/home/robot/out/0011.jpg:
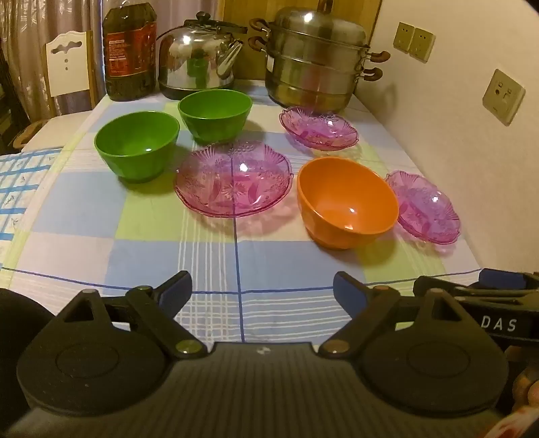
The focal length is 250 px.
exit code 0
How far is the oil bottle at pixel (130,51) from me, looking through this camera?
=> Around 49.2 centimeters
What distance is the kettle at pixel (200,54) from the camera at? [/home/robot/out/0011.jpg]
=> Around 54.8 centimeters
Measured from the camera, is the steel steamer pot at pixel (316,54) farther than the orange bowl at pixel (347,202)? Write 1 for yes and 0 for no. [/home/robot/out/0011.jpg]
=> 1
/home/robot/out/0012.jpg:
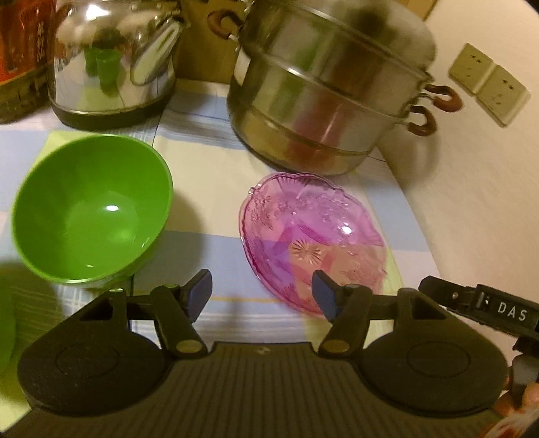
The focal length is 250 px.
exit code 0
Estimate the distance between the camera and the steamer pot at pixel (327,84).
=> Around 25.3 centimeters
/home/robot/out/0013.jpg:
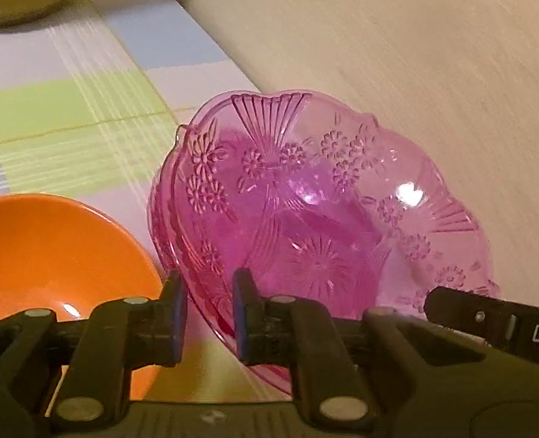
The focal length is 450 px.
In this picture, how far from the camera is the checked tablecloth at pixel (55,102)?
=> Around 39.7 centimeters
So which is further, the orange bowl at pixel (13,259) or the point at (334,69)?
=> The point at (334,69)
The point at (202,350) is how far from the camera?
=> Around 31.0 centimeters
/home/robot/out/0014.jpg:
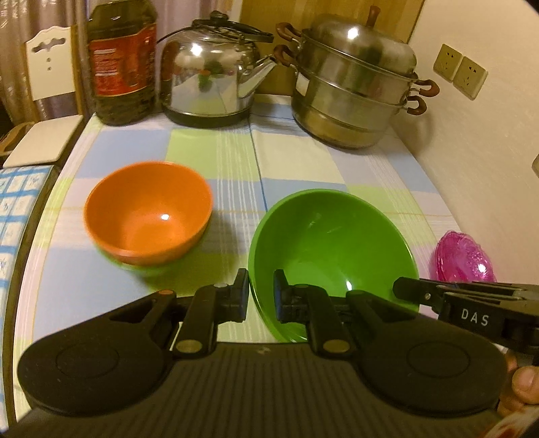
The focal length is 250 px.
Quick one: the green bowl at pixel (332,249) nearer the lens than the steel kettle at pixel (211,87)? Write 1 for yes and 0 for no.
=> 1
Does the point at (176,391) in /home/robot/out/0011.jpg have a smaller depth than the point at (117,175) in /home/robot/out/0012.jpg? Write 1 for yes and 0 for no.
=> 1
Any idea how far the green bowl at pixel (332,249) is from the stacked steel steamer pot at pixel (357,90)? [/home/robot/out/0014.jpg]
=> Around 36.9 centimeters
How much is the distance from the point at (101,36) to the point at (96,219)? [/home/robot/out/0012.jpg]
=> Around 23.1 centimeters
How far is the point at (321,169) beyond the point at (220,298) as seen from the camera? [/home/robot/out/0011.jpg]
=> Around 8.8 centimeters
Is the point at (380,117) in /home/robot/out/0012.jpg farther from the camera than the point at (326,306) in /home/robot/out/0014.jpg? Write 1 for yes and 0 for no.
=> 1
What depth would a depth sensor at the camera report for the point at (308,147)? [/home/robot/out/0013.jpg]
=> Around 24.0 centimeters
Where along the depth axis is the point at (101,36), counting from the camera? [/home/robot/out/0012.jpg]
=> Around 20.7 centimeters
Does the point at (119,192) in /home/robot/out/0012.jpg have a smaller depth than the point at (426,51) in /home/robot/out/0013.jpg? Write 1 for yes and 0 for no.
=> 1
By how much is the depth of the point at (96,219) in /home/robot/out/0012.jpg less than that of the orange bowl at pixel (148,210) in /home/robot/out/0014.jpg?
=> 11.3 centimeters
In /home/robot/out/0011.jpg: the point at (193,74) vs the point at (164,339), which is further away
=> The point at (193,74)
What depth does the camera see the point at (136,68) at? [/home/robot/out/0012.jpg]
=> Around 24.7 centimeters
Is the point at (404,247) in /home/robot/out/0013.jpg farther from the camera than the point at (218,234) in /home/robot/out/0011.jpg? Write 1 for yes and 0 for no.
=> 0
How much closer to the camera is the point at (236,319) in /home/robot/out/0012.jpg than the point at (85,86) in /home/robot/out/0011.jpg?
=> 87.9 centimeters
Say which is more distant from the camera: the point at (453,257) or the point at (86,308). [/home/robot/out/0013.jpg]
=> The point at (86,308)
